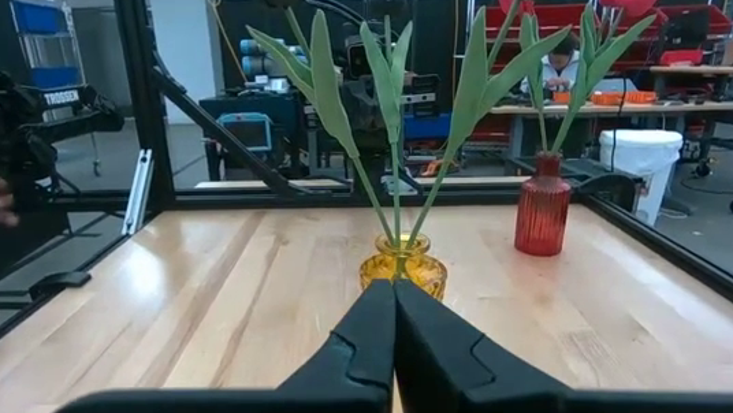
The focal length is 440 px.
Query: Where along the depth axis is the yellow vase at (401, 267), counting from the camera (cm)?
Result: 35.4
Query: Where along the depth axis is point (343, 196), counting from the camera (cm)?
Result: 76.1
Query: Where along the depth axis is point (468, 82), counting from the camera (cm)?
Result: 29.6
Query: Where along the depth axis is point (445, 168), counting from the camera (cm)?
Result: 33.1
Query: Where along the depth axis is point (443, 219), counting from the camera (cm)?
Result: 70.0
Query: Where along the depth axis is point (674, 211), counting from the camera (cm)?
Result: 310.5
